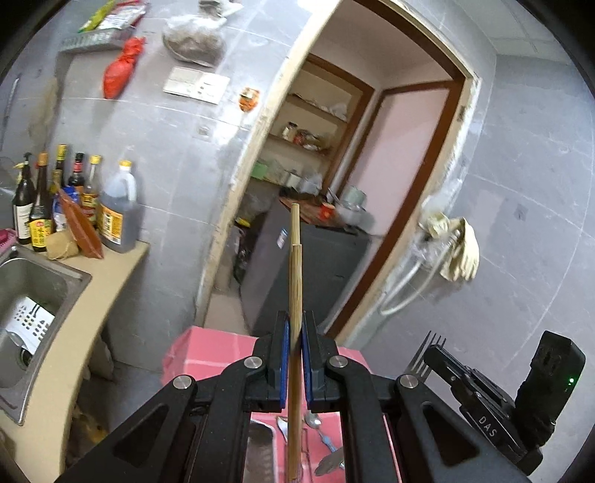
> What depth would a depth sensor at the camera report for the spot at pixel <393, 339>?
Looks like 0.959 m.
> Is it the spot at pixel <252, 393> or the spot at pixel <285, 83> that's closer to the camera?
The spot at pixel <252, 393>, I think.
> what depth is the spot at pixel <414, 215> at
Close to 0.858 m.
